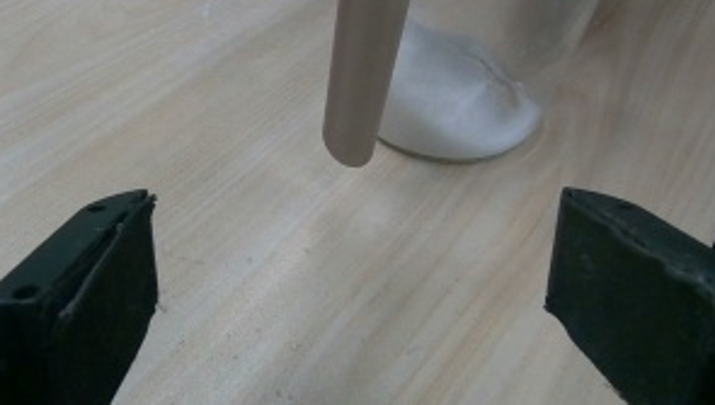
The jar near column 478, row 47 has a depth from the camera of 16.0 cm.
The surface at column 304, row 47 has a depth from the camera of 22.9 cm.
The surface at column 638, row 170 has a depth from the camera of 20.4 cm.
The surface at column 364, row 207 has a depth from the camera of 18.0 cm.
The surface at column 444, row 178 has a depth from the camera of 19.2 cm.
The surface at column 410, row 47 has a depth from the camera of 16.4 cm.
